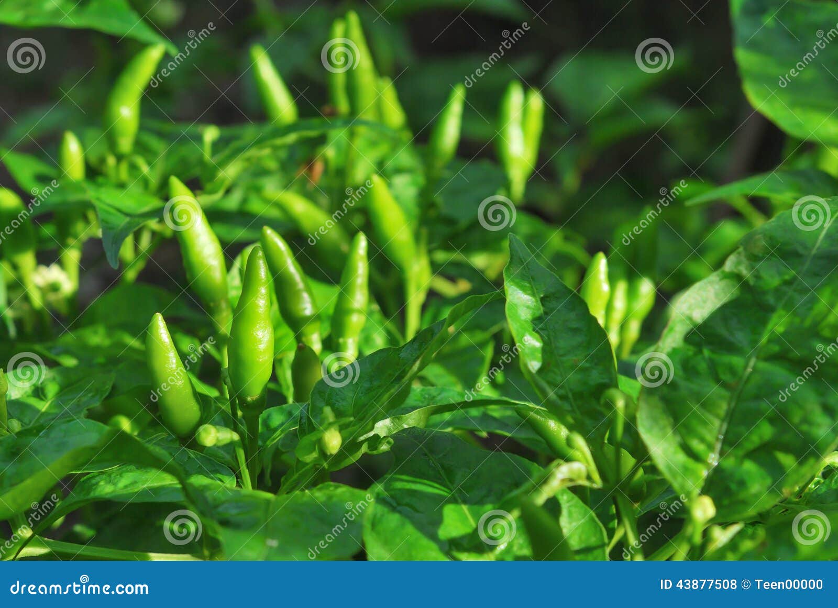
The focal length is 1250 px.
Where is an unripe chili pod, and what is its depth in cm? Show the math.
Position in the image: (252, 334)
Opposite edges: (245, 408), (257, 245)
Size in the image = √((257 - 245)² + (408 - 245)²) = 163 px
Real size ≈ 3.3 cm
Depth = focal length · real size / size in the image = 1250 · 3.3 / 163 = 25.3 cm
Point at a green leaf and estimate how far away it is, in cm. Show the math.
Position in the image: (559, 343)
Opposite edges: (510, 238), (601, 440)
Size in the image = √((601 - 510)² + (440 - 238)²) = 222 px
Real size ≈ 4.6 cm
Depth = focal length · real size / size in the image = 1250 · 4.6 / 222 = 25.9 cm
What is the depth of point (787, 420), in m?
0.244
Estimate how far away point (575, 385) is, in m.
0.256
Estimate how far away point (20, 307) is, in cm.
34.7
